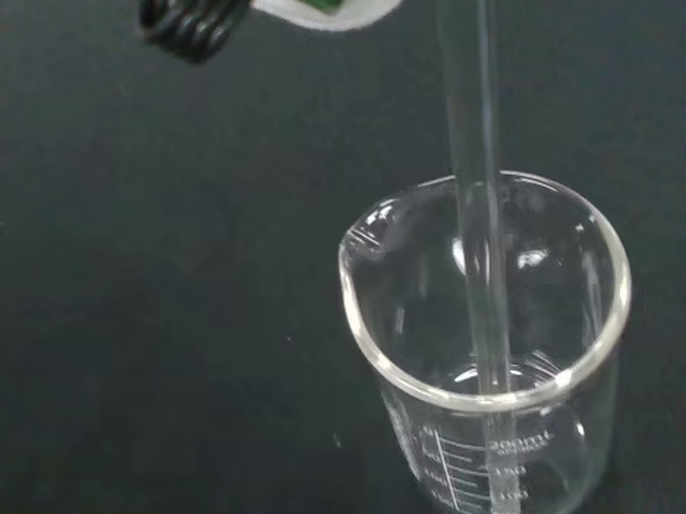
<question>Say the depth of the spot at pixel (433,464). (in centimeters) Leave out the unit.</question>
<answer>24.8</answer>
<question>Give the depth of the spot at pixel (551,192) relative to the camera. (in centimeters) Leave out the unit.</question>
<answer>22.9</answer>
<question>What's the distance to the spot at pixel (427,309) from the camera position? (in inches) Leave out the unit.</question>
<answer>10.6</answer>
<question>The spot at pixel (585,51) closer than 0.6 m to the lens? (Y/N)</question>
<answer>Y</answer>
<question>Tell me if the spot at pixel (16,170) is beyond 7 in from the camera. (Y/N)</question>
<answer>Y</answer>
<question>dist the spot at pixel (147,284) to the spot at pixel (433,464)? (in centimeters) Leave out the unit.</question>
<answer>16.8</answer>
